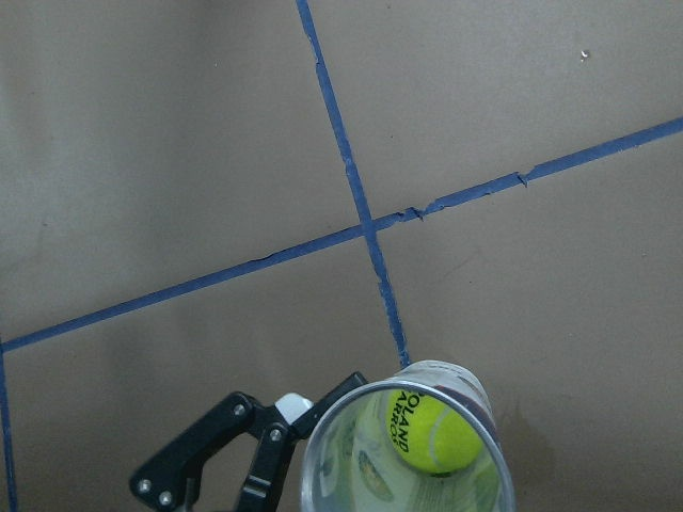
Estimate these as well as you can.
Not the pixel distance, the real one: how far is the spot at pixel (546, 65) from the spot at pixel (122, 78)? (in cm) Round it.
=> 40cm
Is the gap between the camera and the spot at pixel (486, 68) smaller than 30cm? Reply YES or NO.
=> NO
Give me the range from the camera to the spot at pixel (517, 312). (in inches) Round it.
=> 14in
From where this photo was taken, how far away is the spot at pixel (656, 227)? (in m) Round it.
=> 0.35m
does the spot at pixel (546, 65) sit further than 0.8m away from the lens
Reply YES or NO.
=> NO
